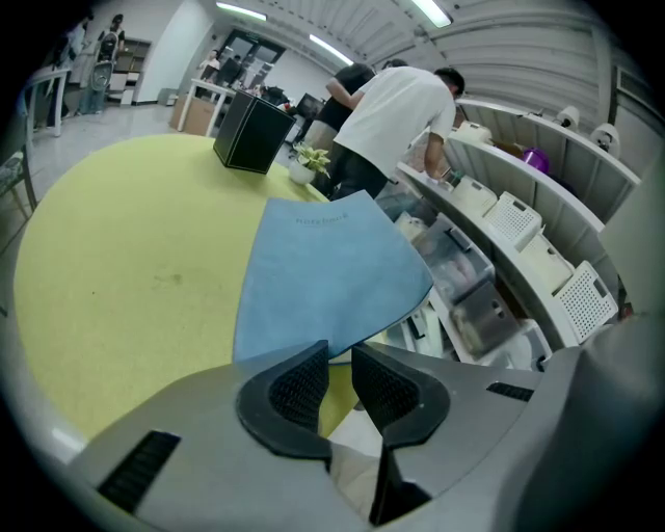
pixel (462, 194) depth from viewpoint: 71 cm.
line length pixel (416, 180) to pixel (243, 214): 124 cm.
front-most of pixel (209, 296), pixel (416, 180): Pixel (209, 296).
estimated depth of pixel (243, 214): 17 cm.
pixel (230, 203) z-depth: 16 cm.
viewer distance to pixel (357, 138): 65 cm.
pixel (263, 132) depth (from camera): 19 cm.
